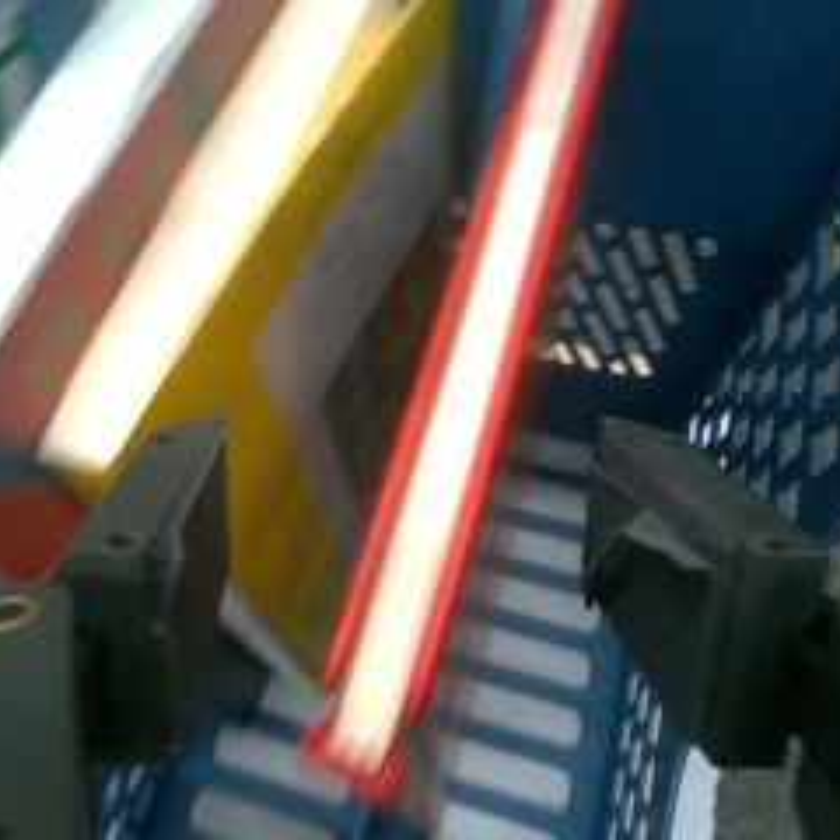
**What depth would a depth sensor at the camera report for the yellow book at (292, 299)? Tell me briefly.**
Looks like 6.5 inches.

